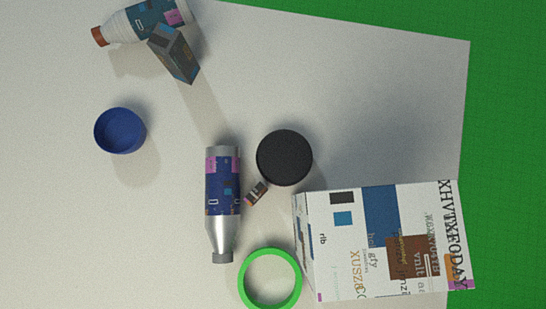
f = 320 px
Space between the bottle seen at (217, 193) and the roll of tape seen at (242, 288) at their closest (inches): 0.5in
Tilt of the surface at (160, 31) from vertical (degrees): 90 deg
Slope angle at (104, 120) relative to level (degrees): 83 deg
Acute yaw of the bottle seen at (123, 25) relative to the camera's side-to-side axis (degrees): 22 deg
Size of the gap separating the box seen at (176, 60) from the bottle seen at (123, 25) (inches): 1.8in
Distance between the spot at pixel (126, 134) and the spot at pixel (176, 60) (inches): 6.0in
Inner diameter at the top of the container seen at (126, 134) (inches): 2.7in
